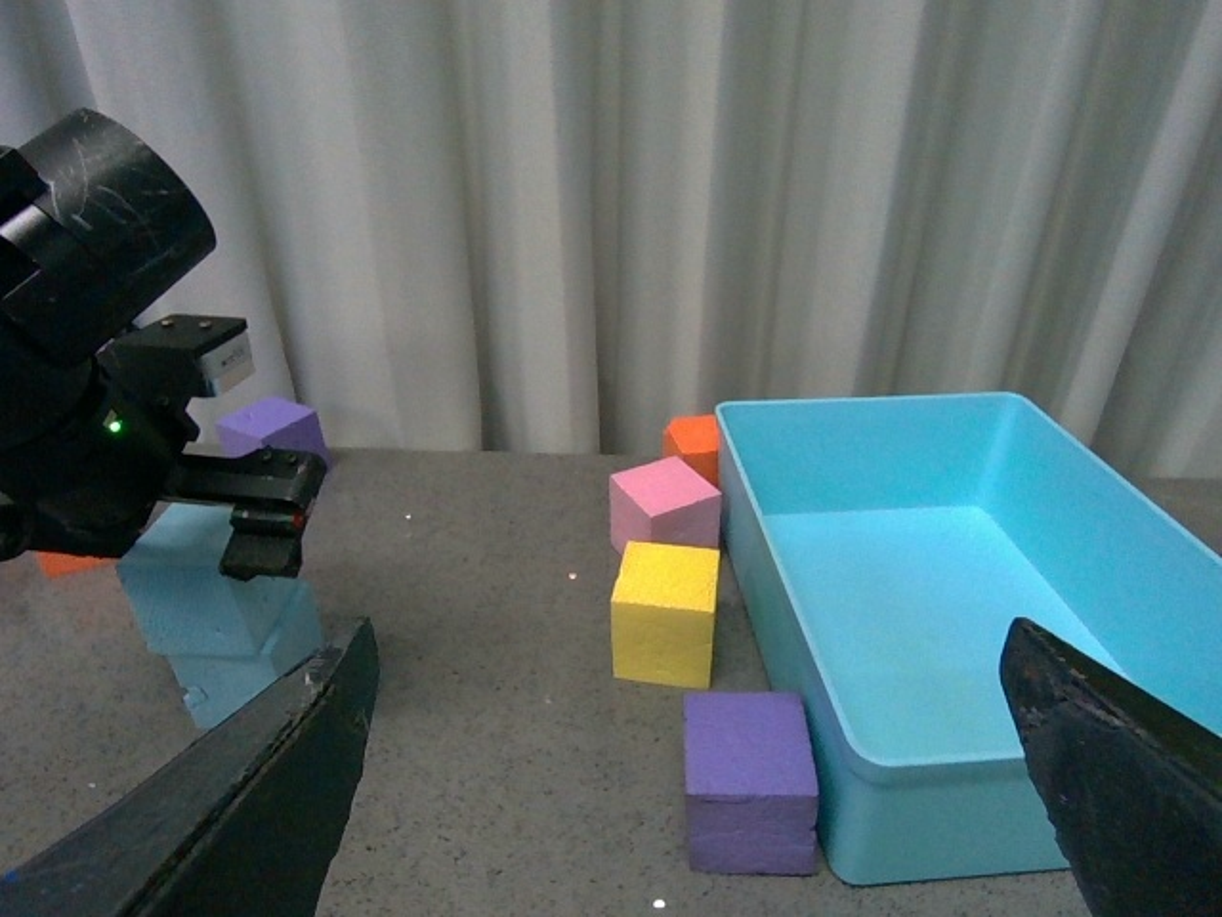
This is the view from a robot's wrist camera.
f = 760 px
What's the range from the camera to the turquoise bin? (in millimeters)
594 millimetres
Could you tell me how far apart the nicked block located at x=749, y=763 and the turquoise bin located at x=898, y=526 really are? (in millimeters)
316 millimetres
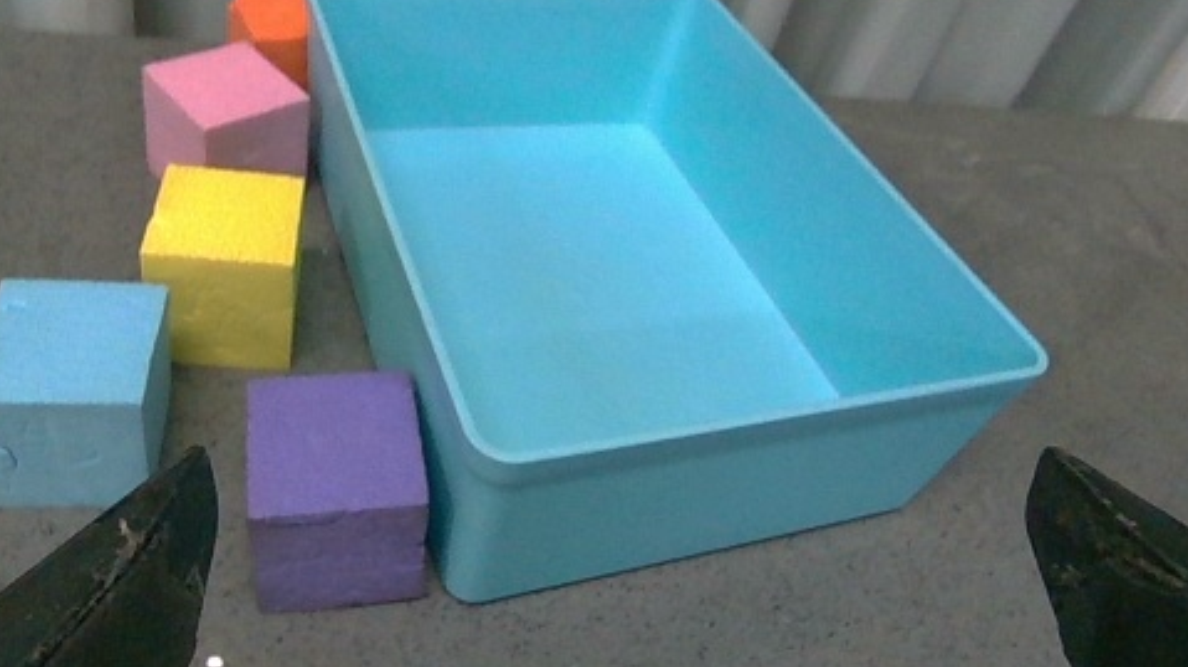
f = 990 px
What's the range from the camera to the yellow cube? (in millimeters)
388 millimetres
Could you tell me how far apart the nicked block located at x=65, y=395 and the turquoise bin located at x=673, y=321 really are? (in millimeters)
287 millimetres
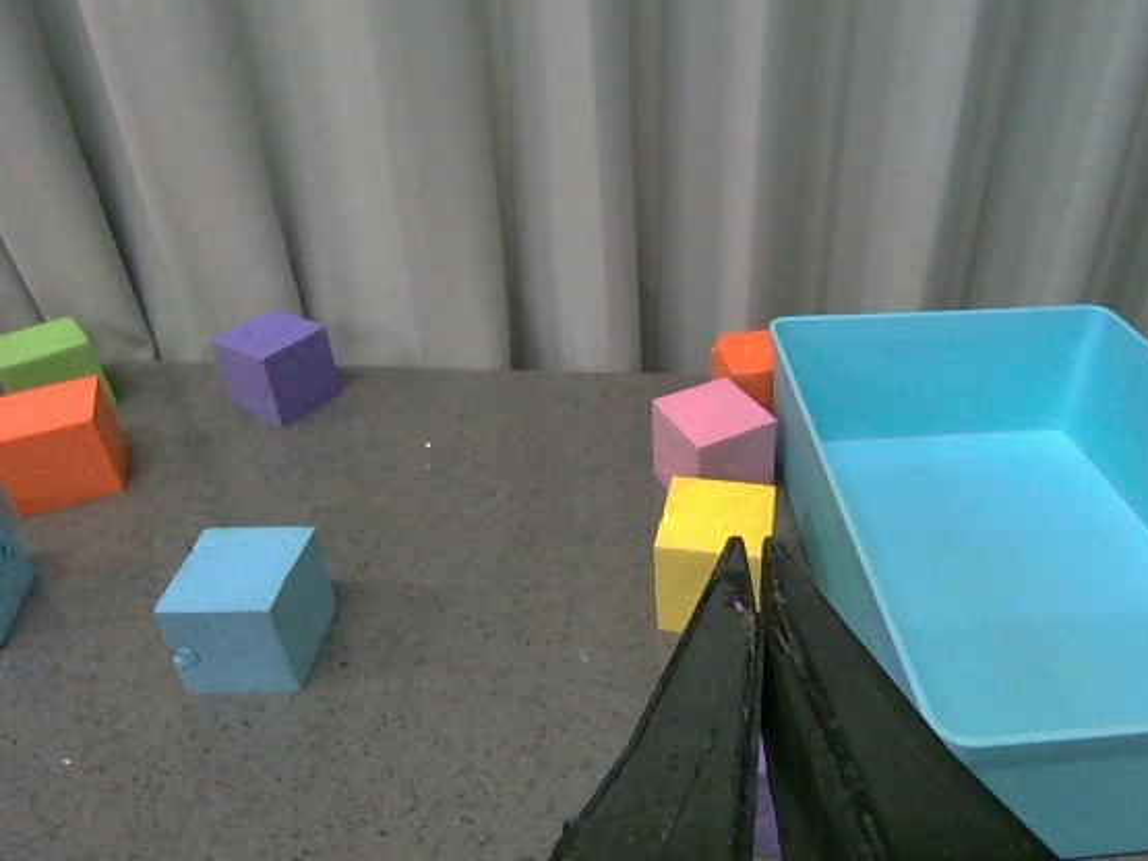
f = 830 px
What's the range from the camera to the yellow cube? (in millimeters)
435 millimetres
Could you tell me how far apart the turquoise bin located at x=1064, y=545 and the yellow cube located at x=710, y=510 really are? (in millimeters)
232 millimetres
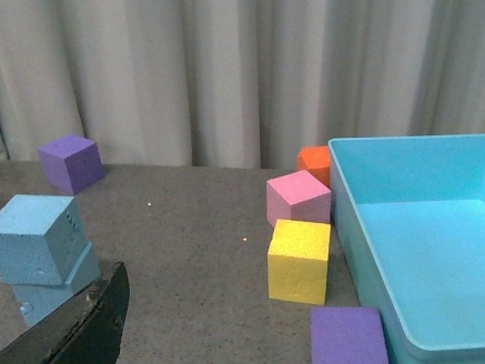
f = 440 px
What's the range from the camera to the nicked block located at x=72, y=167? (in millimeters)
627 millimetres
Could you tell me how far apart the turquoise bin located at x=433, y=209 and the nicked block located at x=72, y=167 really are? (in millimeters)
506 millimetres
